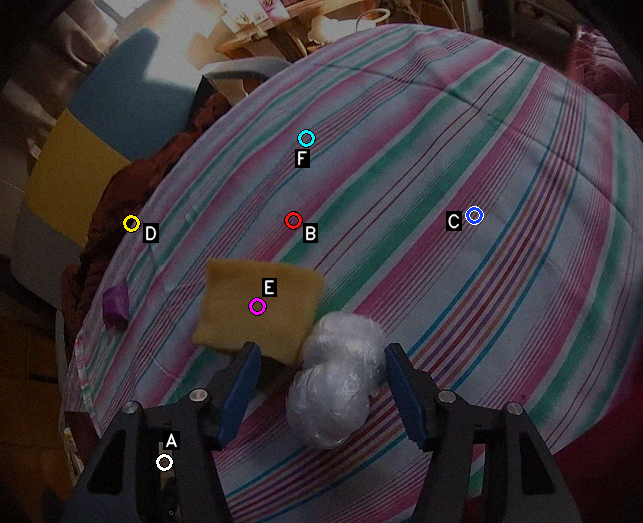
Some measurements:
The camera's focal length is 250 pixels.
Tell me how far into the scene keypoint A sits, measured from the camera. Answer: Estimated at 6.1 in.
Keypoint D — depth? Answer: About 13.0 in from the camera.
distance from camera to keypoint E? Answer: Approximately 5.1 in.
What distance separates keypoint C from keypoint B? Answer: approx 4.8 in
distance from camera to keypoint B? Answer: Approximately 6.8 in.
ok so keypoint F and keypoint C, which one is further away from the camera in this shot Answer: Keypoint F, it's more distant.
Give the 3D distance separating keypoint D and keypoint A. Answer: About 14.7 in, straight-line.
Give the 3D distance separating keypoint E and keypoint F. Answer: Somewhere around 6.2 in.
